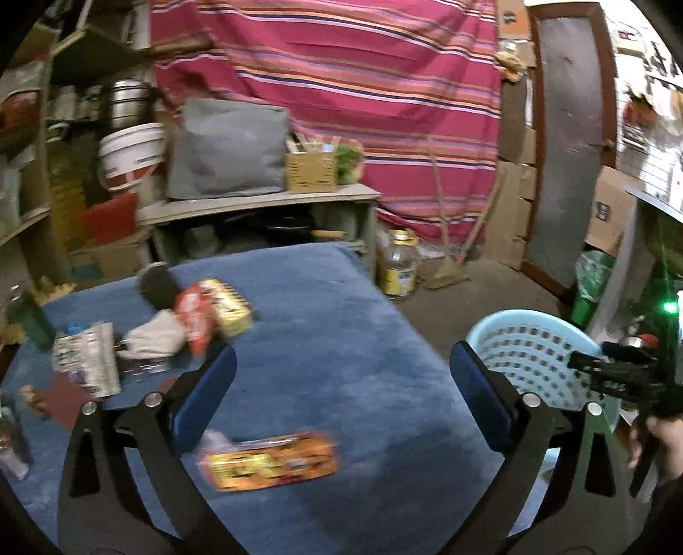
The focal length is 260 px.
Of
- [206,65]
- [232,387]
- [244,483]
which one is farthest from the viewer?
[206,65]

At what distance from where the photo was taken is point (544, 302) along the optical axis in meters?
1.185

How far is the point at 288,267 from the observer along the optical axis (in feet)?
1.465

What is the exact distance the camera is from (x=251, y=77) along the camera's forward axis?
84.7cm

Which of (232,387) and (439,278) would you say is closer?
(232,387)

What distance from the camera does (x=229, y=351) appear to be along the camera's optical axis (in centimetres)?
10.0

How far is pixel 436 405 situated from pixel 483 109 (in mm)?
1607

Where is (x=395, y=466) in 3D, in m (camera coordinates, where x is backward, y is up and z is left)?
(-0.163, -0.152, -0.043)

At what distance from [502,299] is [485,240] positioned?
0.519 meters

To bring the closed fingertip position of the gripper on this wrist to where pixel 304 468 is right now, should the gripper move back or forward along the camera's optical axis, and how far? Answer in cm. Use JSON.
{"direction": "forward", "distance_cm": 2.0}

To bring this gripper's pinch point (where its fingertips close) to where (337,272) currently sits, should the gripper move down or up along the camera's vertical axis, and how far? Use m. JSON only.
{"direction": "up", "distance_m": 0.034}

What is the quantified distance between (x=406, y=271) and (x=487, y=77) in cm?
127.7

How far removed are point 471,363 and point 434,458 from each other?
13.8 cm

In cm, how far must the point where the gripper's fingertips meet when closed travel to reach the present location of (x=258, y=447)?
11.3

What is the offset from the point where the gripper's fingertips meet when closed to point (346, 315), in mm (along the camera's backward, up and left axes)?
(-204, -21, -7)

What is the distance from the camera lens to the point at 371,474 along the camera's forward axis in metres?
0.158

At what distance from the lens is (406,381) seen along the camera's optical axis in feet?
0.793

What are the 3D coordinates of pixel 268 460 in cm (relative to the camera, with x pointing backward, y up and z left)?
(-14.7, -13.3, 5.2)

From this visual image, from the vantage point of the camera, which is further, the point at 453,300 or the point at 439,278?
the point at 439,278

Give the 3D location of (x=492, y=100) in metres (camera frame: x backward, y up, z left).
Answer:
(-1.140, 1.029, -0.906)

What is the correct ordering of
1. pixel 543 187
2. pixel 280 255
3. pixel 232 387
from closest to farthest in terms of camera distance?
pixel 232 387
pixel 280 255
pixel 543 187

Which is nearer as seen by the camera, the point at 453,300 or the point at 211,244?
the point at 211,244

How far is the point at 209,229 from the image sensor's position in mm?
837

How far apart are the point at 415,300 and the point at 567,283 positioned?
0.993 metres

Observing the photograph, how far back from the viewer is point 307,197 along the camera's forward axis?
0.766 meters

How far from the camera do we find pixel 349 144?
99.4 centimetres

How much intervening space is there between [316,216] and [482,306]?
92.0 centimetres
